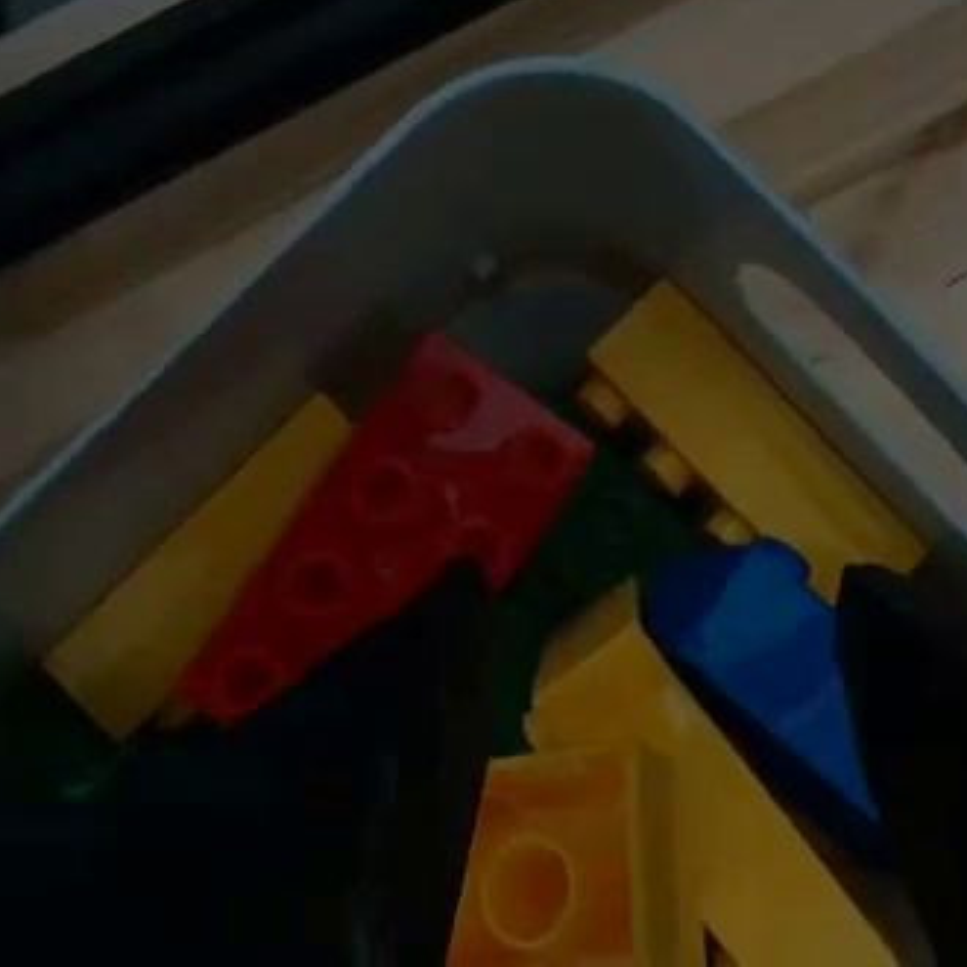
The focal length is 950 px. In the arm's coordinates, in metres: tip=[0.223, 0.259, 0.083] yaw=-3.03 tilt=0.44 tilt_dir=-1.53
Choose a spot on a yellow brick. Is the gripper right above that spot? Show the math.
Yellow brick: at (777, 909)
Spot straight below the gripper: (656, 595)
Error right in the picture ≈ 0.016 m
Error up in the picture ≈ -0.043 m
Picture right, in the arm's axes = (cos(yaw), sin(yaw)) = (cos(-3.03), sin(-3.03)) = (-0.994, -0.111)
Picture up, in the arm's axes = (-sin(yaw), cos(yaw)) = (0.111, -0.994)
Move = error right × picture right + error up × picture up = 0.016 × (-0.994, -0.111) + (-0.043) × (0.111, -0.994) = (-0.021, 0.041) m
New position = tip + move = (0.223, 0.259) + (-0.021, 0.041) = (0.202, 0.300) m
Distance to move = √((-0.021)² + 0.041²) = 0.046 m
Lined up (within 0.02 m)? 0.046 ≥ 0.02, so no
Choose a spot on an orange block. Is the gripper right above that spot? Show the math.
Orange block: at (575, 816)
Spot straight below the gripper: (656, 595)
Error right in the picture ≈ -0.011 m
Error up in the picture ≈ -0.028 m
Picture right, in the arm's axes = (cos(yaw), sin(yaw)) = (cos(-3.03), sin(-3.03)) = (-0.994, -0.111)
Picture up, in the arm's axes = (-sin(yaw), cos(yaw)) = (0.111, -0.994)
Move = error right × picture right + error up × picture up = -0.011 × (-0.994, -0.111) + (-0.028) × (0.111, -0.994) = (0.008, 0.029) m
New position = tip + move = (0.223, 0.259) + (0.008, 0.029) = (0.231, 0.288) m
Distance to move = √(0.008² + 0.029²) = 0.030 m
Lined up (within 0.02 m)? 0.030 ≥ 0.02, so no
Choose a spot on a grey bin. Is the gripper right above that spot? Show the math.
Grey bin: at (543, 162)
Spot straight below the gripper: (656, 595)
Error right in the picture ≈ -0.016 m
Error up in the picture ≈ 0.062 m
Picture right, in the arm's axes = (cos(yaw), sin(yaw)) = (cos(-3.03), sin(-3.03)) = (-0.994, -0.111)
Picture up, in the arm's axes = (-sin(yaw), cos(yaw)) = (0.111, -0.994)
Move = error right × picture right + error up × picture up = -0.016 × (-0.994, -0.111) + 0.062 × (0.111, -0.994) = (0.023, -0.060) m
New position = tip + move = (0.223, 0.259) + (0.023, -0.060) = (0.246, 0.199) m
Distance to move = √(0.023² + (-0.060)²) = 0.064 m
Lined up (within 0.02 m)? 0.064 ≥ 0.02, so no
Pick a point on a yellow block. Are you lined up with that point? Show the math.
Yellow block: at (121, 660)
Spot straight below the gripper: (656, 595)
Error right in the picture ≈ -0.084 m
Error up in the picture ≈ -0.012 m
Picture right, in the arm's axes = (cos(yaw), sin(yaw)) = (cos(-3.03), sin(-3.03)) = (-0.994, -0.111)
Picture up, in the arm's axes = (-sin(yaw), cos(yaw)) = (0.111, -0.994)
Move = error right × picture right + error up × picture up = -0.084 × (-0.994, -0.111) + (-0.012) × (0.111, -0.994) = (0.082, 0.021) m
New position = tip + move = (0.223, 0.259) + (0.082, 0.021) = (0.305, 0.280) m
Distance to move = √(0.082² + 0.021²) = 0.085 m
Lined up (within 0.02 m)? 0.085 ≥ 0.02, so no
